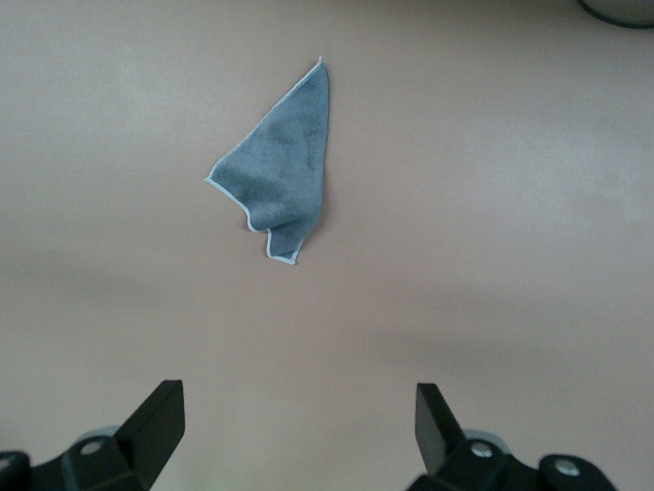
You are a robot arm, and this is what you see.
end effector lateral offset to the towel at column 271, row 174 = left: 6.6 centimeters
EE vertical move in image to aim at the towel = up
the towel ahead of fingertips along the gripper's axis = 39.9 centimeters
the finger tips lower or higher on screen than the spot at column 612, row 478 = higher
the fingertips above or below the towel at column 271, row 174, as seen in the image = below
